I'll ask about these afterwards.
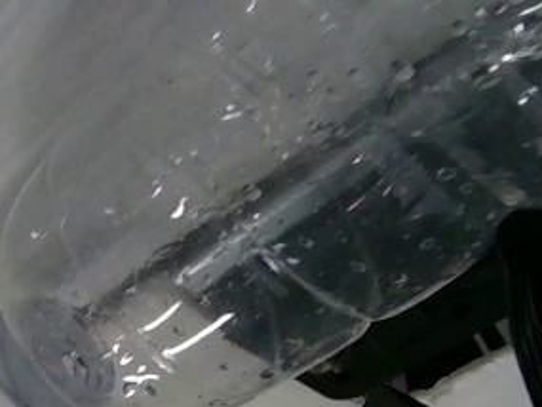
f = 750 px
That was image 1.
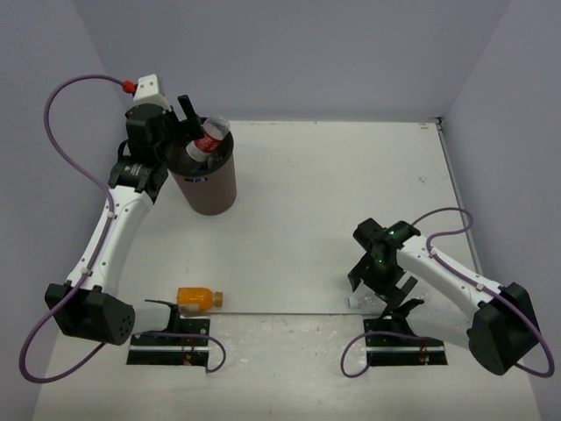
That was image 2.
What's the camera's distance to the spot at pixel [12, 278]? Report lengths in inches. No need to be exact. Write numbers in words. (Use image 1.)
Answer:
Seven inches
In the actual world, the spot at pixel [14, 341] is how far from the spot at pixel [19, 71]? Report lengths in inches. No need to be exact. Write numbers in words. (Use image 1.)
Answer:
Two inches
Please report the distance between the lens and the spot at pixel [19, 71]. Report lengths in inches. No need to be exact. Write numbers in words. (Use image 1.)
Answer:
Six inches
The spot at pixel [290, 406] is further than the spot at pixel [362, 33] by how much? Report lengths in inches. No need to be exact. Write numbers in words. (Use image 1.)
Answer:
Four inches
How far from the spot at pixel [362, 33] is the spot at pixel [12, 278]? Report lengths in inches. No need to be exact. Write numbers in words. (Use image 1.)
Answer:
Four inches
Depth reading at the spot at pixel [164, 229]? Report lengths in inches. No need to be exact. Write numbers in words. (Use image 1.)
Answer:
Seven inches
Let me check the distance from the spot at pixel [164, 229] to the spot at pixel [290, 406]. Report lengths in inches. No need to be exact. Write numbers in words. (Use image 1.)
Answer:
Four inches
